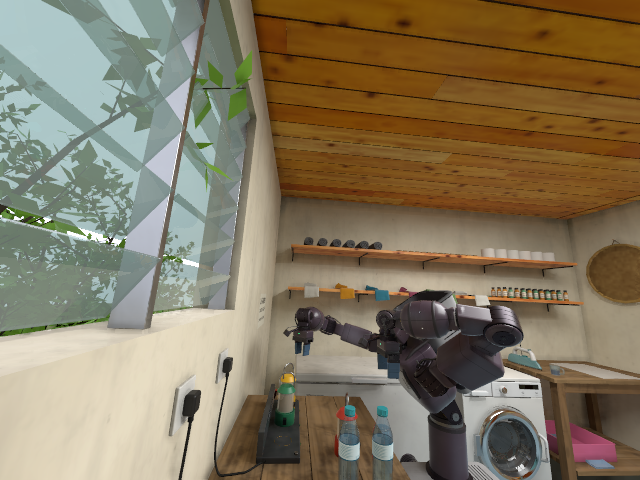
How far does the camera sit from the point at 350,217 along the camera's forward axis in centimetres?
262.5

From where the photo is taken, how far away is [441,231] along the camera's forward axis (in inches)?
105.82

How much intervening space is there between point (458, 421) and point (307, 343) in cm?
75.3

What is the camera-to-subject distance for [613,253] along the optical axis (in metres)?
2.402

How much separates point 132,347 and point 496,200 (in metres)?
2.917

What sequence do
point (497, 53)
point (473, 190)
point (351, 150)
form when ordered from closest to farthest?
point (497, 53), point (351, 150), point (473, 190)

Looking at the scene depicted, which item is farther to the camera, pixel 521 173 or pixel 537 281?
pixel 537 281

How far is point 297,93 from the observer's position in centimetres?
124.9

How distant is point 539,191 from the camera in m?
2.194

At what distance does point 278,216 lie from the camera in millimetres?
2444

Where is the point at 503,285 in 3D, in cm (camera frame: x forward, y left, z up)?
(262.8, -191.9, -47.6)

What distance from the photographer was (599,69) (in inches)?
41.09

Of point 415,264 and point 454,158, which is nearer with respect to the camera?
point 454,158

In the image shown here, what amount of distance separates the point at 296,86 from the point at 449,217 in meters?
2.207

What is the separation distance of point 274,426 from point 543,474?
2.016 metres

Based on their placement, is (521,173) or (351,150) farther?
(521,173)

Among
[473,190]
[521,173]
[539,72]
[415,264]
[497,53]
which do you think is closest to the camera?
[497,53]

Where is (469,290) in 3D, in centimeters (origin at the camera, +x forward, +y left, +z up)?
(258.3, -153.6, -51.9)

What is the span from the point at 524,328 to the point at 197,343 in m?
3.146

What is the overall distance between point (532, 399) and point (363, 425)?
1.551m

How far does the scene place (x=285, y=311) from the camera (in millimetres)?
2374

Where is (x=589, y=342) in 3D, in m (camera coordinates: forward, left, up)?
(2.560, -2.744, -1.044)

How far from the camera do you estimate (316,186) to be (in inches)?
91.56
